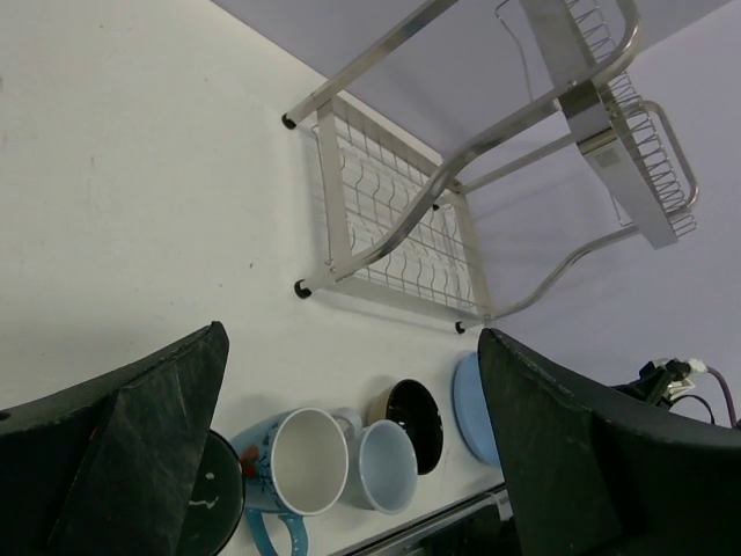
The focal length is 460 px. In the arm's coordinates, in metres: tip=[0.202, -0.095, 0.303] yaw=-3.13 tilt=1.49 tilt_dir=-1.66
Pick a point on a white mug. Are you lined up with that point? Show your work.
White mug: at (382, 480)
Going straight down, the gripper lands at: (46, 450)
Gap right in the picture ≈ 0.293 m
Gap up in the picture ≈ 0.012 m, after correcting for the viewing angle (in raw pixels, the point is below the landing spot)
Picture right, in the arm's axes = (cos(yaw), sin(yaw)) = (cos(-3.13), sin(-3.13)) = (-1.000, -0.012)
Picture up, in the arm's axes = (-sin(yaw), cos(yaw)) = (0.012, -1.000)
Move = gap right × picture right + gap up × picture up = 0.293 × (-1.000, -0.012) + 0.012 × (0.012, -1.000) = (-0.293, -0.016) m
Goal = tip + move = (0.202, -0.095) + (-0.293, -0.016) = (-0.091, -0.111) m
Distance to move = √((-0.293)² + (-0.016)²) = 0.293 m
Lined up (within 0.02 m)? 0.293 ≥ 0.02, so no
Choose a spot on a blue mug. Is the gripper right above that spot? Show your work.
Blue mug: at (294, 460)
Going straight down, the gripper lands at: (46, 450)
Gap right in the picture ≈ 0.172 m
Gap up in the picture ≈ 0.013 m, after correcting for the viewing angle (in raw pixels, the point is below the landing spot)
Picture right, in the arm's axes = (cos(yaw), sin(yaw)) = (cos(-3.13), sin(-3.13)) = (-1.000, -0.012)
Picture up, in the arm's axes = (-sin(yaw), cos(yaw)) = (0.012, -1.000)
Move = gap right × picture right + gap up × picture up = 0.172 × (-1.000, -0.012) + 0.013 × (0.012, -1.000) = (-0.172, -0.015) m
Goal = tip + move = (0.202, -0.095) + (-0.172, -0.015) = (0.030, -0.110) m
Distance to move = √((-0.172)² + (-0.015)²) = 0.173 m
Lined up (within 0.02 m)? 0.173 ≥ 0.02, so no
